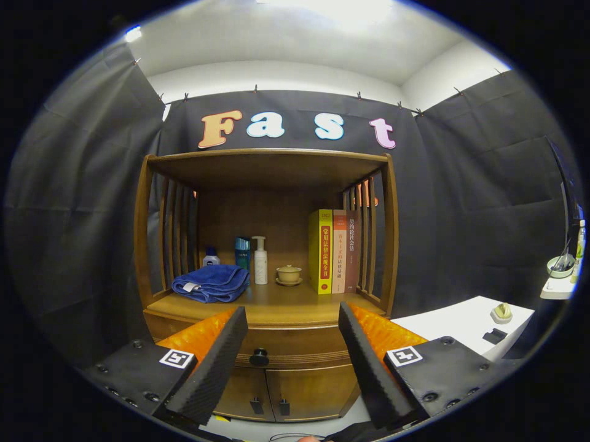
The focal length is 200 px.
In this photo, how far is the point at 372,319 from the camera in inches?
4.21

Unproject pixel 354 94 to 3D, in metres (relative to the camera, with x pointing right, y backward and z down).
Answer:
(0.510, -1.342, -1.251)

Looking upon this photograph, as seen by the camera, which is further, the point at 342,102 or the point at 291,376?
the point at 342,102

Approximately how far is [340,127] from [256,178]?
3.102 feet

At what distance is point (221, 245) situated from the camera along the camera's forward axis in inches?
28.79

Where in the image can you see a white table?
[461,325]

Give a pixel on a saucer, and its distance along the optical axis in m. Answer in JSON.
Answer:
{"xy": [289, 284], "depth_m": 0.655}

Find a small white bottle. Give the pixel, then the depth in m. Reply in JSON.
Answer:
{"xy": [211, 257], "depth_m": 0.681}

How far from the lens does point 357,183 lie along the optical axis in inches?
24.48

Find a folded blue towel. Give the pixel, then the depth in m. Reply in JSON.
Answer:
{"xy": [211, 283], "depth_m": 0.482}

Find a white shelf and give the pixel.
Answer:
(557, 286)

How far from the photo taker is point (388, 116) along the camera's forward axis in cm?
127.6

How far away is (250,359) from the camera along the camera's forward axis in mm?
332

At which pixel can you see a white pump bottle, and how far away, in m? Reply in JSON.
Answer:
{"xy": [260, 260], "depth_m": 0.687}

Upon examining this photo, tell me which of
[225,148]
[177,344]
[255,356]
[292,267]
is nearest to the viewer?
[177,344]

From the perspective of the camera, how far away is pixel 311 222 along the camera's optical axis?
2.305 ft

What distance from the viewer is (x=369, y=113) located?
1.261 metres

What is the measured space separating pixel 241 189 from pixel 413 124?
1.530m

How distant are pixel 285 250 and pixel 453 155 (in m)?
1.416

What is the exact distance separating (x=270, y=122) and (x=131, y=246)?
1.239 metres

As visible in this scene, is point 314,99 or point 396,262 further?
point 314,99

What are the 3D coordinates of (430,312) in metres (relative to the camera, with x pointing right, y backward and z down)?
(0.468, -0.503, 0.355)

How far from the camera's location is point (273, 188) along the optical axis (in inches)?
28.31
